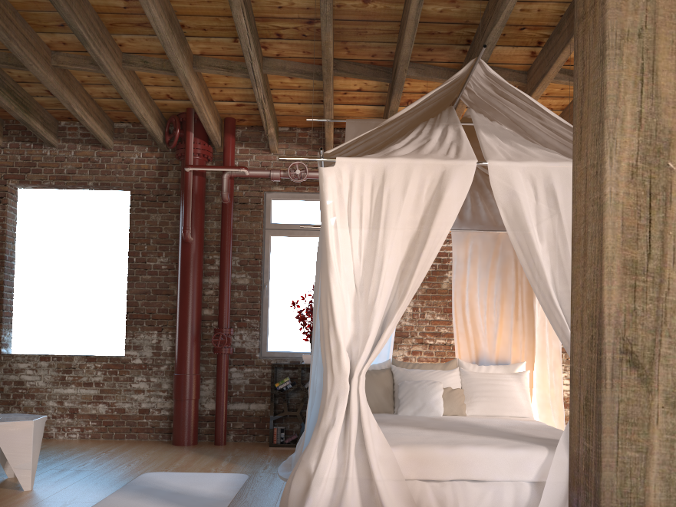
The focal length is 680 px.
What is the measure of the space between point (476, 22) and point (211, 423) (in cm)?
459

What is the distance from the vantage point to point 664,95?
2.08m

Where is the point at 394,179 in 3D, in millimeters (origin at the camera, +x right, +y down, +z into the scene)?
(305, -404, 3755)

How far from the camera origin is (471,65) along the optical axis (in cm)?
395

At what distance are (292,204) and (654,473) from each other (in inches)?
228

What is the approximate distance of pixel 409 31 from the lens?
4843 millimetres

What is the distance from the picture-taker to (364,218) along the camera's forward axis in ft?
12.4

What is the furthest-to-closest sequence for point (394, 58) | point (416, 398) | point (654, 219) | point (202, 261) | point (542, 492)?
point (202, 261) → point (394, 58) → point (416, 398) → point (542, 492) → point (654, 219)

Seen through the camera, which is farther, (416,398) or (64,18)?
(416,398)

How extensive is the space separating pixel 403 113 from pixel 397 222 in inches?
24.5

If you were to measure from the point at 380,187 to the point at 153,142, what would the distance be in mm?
4345

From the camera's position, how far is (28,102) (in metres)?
6.72

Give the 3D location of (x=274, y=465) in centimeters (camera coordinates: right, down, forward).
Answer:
(-55, 183, 573)

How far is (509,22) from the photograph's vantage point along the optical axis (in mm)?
5221

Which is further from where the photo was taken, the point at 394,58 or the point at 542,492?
the point at 394,58

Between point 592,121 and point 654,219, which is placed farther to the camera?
point 592,121

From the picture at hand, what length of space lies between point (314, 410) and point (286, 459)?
0.53 metres

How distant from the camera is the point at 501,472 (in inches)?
146

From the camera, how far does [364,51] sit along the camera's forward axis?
5730 mm

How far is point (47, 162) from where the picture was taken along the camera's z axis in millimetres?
7392

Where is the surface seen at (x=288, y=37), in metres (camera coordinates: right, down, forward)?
(-0.39, -1.69, 5.54)

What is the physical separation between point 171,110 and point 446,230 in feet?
13.8

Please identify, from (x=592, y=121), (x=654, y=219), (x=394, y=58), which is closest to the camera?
(x=654, y=219)
